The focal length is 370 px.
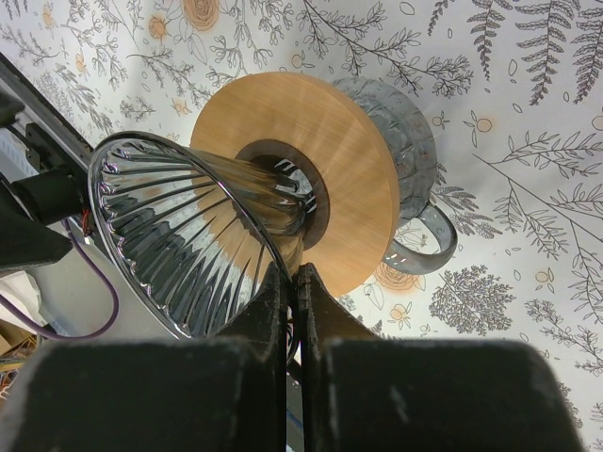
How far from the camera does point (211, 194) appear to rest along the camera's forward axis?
18.4cm

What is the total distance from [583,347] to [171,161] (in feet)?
0.93

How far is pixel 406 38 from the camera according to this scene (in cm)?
22.4

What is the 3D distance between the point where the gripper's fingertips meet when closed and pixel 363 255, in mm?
42

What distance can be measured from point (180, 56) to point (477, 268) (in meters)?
0.30

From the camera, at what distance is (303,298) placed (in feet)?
0.34

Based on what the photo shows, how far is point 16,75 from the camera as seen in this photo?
0.46m

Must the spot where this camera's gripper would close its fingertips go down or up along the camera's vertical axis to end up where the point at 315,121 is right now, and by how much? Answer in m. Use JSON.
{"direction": "up", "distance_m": 0.063}

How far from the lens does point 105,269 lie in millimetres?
549

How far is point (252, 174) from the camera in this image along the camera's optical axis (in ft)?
0.55

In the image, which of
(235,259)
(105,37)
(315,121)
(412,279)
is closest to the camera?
(315,121)

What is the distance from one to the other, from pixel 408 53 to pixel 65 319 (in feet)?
2.61

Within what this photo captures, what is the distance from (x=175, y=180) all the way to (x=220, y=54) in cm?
17.4

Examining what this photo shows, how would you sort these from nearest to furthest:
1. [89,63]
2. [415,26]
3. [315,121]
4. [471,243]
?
[315,121], [415,26], [471,243], [89,63]

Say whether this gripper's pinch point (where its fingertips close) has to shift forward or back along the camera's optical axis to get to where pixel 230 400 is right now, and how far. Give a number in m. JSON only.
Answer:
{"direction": "back", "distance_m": 0.117}

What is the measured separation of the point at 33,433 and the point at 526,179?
10.01 inches

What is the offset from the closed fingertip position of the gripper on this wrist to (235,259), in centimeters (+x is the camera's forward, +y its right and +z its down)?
(4.6, -3.2, -0.1)

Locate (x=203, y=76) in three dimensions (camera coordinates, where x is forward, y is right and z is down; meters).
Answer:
(0.314, -0.082, -0.129)

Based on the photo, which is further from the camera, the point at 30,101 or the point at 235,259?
the point at 30,101

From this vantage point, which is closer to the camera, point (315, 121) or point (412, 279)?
point (315, 121)

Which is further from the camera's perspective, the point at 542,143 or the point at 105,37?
the point at 105,37

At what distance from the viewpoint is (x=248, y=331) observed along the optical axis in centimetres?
8.1

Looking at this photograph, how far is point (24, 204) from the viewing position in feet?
1.40

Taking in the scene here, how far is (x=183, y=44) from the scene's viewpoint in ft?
1.02

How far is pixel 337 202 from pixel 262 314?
0.09 metres

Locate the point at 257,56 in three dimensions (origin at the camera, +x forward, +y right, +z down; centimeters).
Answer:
(28.0, -3.2, -13.1)

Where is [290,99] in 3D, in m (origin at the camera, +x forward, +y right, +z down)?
(0.163, -0.004, -0.056)
